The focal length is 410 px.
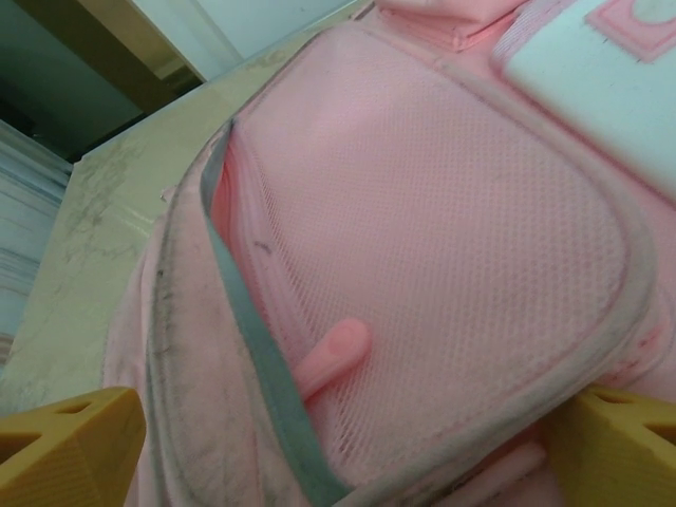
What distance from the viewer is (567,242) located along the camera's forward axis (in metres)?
0.095

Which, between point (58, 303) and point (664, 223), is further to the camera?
point (58, 303)

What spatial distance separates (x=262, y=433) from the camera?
10.8cm

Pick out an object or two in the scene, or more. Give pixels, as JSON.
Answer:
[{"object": "pink mesh side pocket", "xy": [423, 243]}]

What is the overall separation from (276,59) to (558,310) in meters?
0.414

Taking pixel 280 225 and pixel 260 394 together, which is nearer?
pixel 260 394

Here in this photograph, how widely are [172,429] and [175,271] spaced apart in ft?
0.189

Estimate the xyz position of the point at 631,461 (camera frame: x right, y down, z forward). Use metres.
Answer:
(0.048, 0.034, 0.066)

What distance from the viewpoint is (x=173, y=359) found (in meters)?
0.128

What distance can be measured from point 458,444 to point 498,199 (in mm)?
64

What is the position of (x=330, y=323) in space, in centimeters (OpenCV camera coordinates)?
(-0.1, 2.2, 12.4)

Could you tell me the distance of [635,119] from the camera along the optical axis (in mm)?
110

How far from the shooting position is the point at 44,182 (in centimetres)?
55.1

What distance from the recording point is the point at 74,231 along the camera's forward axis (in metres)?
0.472

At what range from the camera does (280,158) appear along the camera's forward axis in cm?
18.1

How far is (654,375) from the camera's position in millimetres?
89

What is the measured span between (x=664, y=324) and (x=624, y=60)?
7.8cm

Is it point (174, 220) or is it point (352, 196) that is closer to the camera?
point (352, 196)
